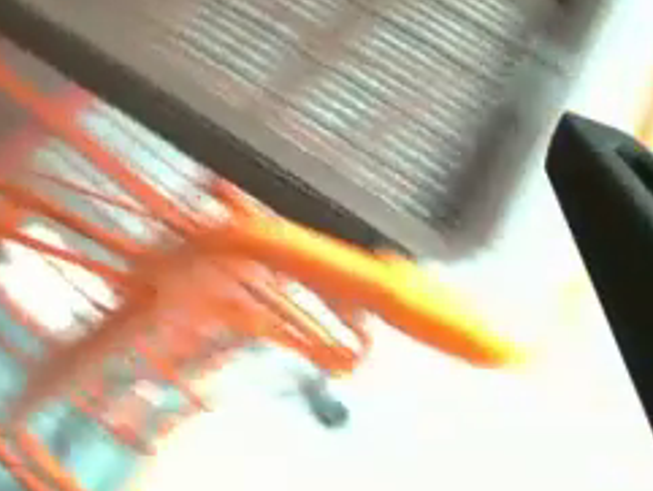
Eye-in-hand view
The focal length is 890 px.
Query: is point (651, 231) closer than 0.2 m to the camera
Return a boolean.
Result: true
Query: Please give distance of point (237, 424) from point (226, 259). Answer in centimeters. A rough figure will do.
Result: 83 cm
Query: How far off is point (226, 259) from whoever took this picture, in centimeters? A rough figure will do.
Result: 41 cm
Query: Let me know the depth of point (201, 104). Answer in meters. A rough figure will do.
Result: 0.44 m
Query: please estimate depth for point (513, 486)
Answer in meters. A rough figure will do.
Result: 1.34 m
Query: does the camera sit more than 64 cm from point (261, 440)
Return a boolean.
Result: true
